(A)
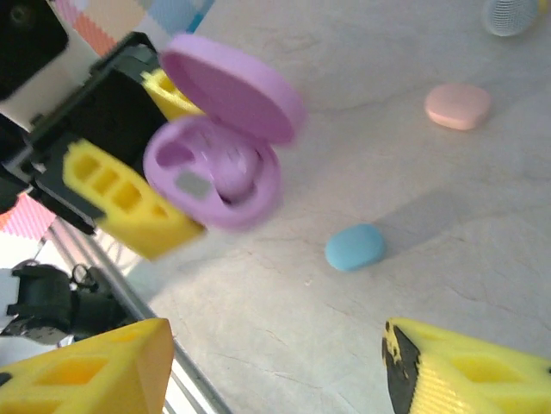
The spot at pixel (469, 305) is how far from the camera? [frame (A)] approximately 29.5 centimeters
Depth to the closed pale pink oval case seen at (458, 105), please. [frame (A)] approximately 33.7 centimeters
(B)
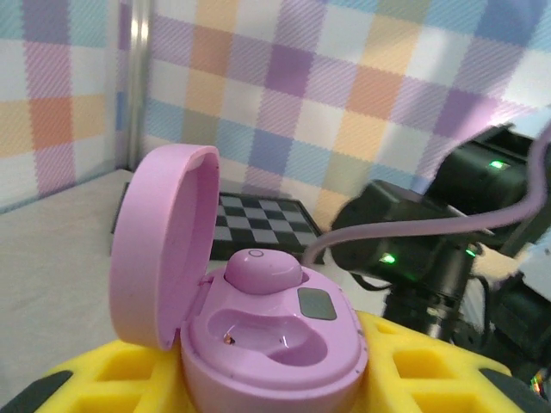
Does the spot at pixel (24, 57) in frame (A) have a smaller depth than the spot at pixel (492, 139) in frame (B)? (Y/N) Y
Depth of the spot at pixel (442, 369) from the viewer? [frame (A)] approximately 6.3 centimeters
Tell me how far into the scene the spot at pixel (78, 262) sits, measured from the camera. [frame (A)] approximately 59.3 centimeters
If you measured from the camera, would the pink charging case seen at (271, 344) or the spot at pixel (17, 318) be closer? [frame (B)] the pink charging case seen at (271, 344)
